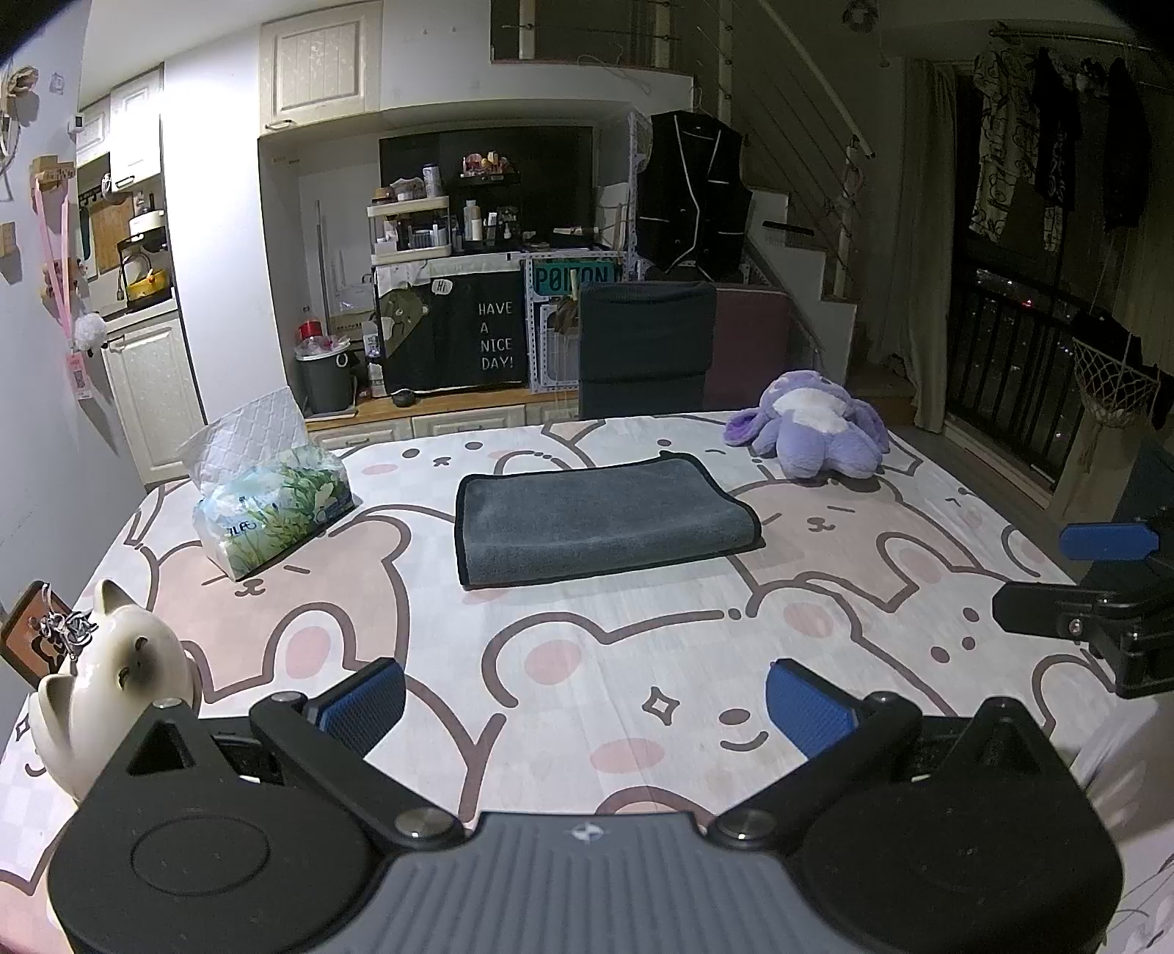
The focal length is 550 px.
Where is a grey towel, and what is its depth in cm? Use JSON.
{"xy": [599, 518], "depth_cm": 57.2}
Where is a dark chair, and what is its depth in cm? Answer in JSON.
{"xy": [646, 349], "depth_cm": 137.4}
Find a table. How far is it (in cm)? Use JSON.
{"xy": [588, 639], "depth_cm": 44.6}
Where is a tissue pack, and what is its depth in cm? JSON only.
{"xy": [276, 507], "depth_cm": 50.2}
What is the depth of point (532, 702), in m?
0.392
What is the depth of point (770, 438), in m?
0.700
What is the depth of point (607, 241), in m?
2.137
